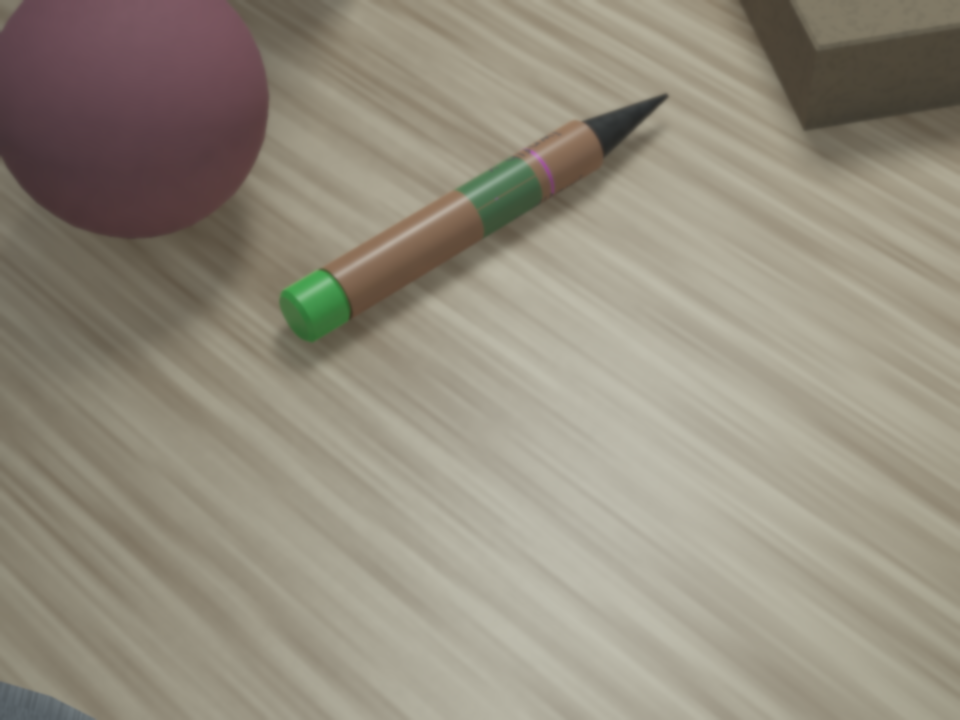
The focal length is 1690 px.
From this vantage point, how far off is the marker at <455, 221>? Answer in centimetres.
34.7cm
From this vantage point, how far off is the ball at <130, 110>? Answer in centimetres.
32.0cm
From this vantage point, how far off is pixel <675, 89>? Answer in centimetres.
38.8cm
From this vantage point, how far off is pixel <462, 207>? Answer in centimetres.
34.8cm
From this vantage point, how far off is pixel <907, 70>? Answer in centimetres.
36.9cm
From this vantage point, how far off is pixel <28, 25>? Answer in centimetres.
32.6cm
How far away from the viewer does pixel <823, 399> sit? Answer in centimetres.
32.8cm
